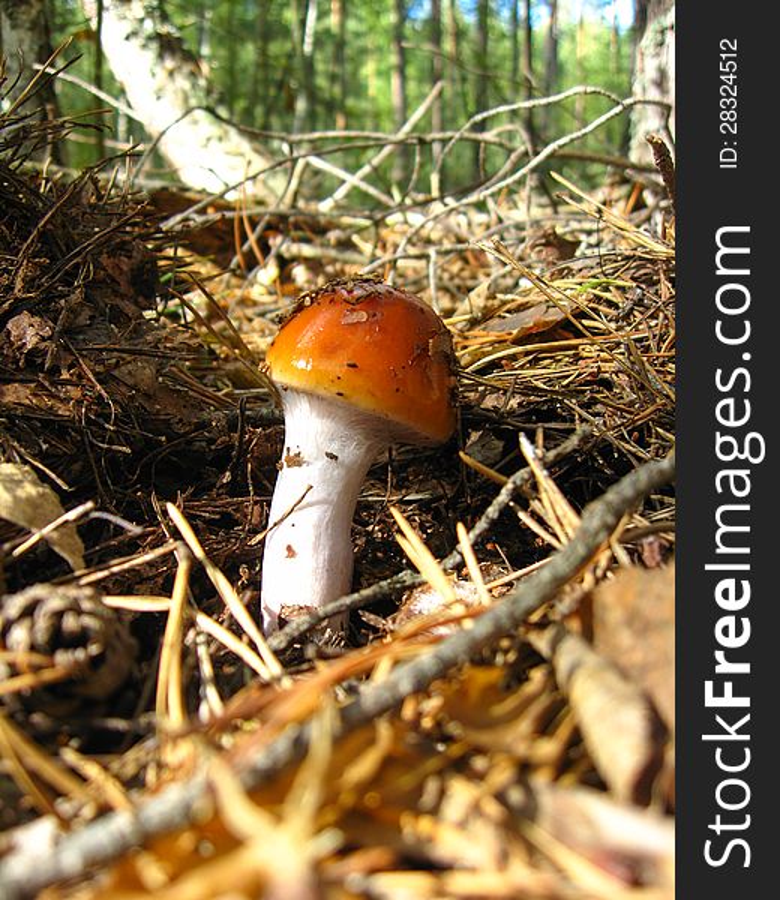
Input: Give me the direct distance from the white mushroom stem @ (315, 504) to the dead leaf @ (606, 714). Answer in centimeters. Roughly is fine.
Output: 12 centimetres.
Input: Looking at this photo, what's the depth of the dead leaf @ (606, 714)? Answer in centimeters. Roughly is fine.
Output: 19 centimetres.
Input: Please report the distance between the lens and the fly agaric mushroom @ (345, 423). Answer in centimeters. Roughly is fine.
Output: 29 centimetres.
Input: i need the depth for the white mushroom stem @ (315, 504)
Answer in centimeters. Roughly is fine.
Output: 29 centimetres.
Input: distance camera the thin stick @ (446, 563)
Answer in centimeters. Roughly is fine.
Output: 26 centimetres.
